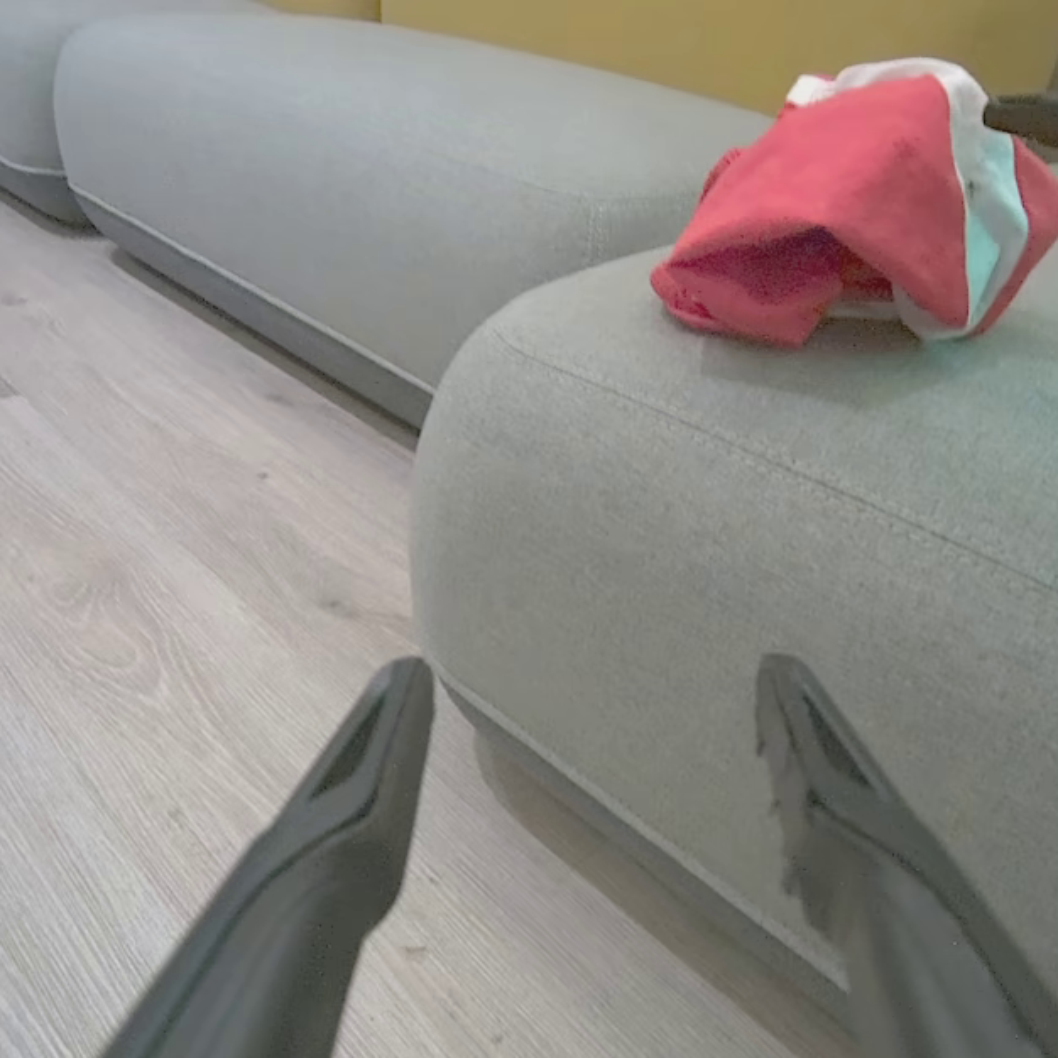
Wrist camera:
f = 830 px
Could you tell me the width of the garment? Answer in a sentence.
Edge to edge, the garment spans 13.7 cm.
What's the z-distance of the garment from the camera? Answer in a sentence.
The camera sees the garment at a depth of 34.6 cm.
